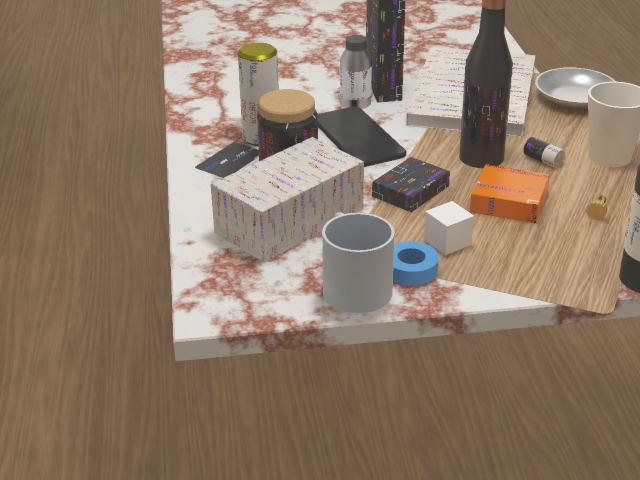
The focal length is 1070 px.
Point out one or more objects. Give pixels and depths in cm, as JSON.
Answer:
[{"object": "bottle", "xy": [486, 91], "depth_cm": 134.9}]

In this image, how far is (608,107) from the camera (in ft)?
4.442

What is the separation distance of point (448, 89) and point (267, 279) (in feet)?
1.679

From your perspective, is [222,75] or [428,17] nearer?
[222,75]

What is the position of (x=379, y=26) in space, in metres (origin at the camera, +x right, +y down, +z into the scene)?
(0.084, -0.303, 1.513)

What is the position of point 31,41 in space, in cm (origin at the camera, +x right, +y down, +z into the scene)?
(-99.6, -68.5, 368.1)

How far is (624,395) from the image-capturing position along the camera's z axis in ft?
6.990

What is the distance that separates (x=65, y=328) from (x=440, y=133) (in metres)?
1.163

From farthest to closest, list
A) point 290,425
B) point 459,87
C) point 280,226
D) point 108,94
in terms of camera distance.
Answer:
point 108,94
point 290,425
point 459,87
point 280,226

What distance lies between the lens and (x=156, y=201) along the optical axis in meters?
2.779

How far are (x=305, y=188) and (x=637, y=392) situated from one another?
3.843 ft

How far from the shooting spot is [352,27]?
1.823 m

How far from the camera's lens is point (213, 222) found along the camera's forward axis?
1.307m

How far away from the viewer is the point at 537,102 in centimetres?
157.2

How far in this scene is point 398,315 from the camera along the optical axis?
1146 millimetres

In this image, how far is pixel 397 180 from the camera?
1340 millimetres

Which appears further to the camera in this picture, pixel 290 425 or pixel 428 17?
pixel 290 425

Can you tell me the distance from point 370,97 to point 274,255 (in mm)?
418
